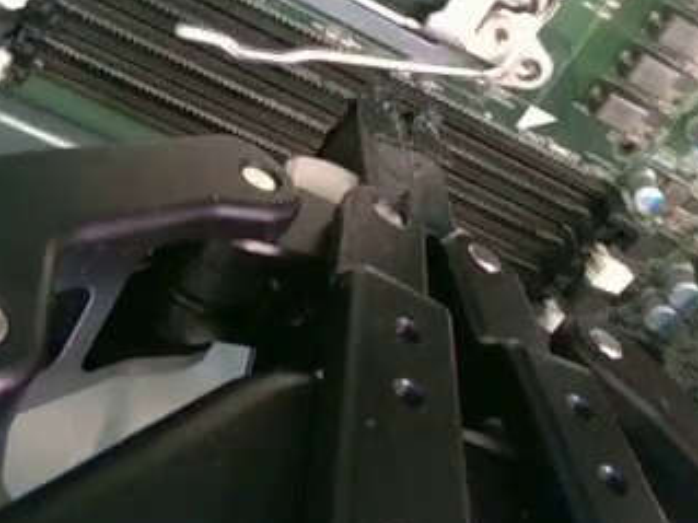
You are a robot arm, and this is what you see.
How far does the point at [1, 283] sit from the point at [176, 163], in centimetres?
About 3.4cm
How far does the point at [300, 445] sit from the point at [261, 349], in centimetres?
About 3.3cm
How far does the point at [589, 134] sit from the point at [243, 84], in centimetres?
About 8.1cm
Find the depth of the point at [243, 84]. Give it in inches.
About 7.6in
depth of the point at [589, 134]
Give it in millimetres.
About 202mm
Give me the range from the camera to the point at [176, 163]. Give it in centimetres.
About 10.3cm
